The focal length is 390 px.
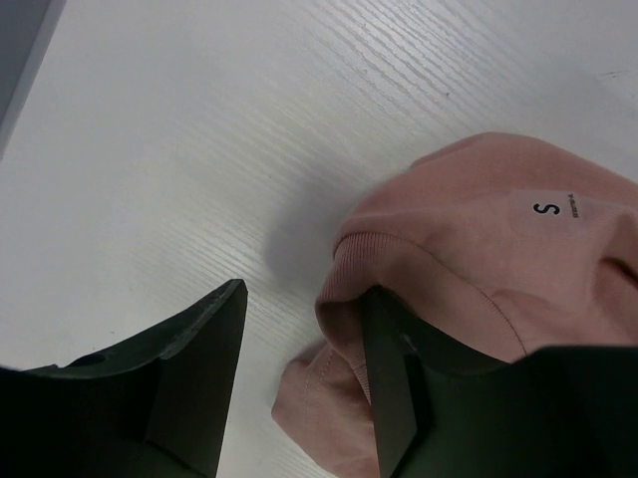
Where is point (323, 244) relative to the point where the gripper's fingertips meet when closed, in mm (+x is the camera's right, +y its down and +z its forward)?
(9, -17, 16)

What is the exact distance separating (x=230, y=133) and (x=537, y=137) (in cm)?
11.9

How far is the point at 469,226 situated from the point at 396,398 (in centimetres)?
6.5

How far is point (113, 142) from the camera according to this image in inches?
6.37

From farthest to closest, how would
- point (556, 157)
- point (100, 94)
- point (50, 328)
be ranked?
point (50, 328), point (100, 94), point (556, 157)

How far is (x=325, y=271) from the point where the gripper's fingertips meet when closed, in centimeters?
2.2

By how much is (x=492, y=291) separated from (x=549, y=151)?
5.2cm

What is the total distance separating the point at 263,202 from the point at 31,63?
0.111 metres

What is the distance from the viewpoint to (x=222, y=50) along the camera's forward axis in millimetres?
148

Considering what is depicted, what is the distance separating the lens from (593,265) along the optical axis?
0.423 feet

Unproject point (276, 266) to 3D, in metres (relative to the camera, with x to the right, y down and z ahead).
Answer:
(-0.017, 0.009, 0.170)

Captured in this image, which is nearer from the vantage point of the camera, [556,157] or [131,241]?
[556,157]

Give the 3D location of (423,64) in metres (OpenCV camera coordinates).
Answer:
(0.040, -0.067, 0.143)

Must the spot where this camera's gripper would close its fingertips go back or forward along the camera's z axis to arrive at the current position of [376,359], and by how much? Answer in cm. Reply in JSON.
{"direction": "back", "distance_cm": 3.7}

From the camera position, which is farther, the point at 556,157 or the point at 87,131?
the point at 87,131

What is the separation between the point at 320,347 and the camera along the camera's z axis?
0.179 meters

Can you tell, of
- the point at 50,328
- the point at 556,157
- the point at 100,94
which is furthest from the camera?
the point at 50,328

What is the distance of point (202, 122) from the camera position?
0.512ft

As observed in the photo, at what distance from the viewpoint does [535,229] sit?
4.93 inches

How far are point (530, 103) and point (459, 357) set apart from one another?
0.113m

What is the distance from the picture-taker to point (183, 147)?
0.160 metres

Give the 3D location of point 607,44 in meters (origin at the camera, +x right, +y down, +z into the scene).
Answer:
(0.103, -0.071, 0.136)

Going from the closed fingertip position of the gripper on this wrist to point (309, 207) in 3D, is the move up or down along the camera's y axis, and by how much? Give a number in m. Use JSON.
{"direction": "up", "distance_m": 0.032}

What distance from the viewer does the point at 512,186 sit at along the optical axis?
0.133 meters

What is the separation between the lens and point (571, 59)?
13.8 centimetres
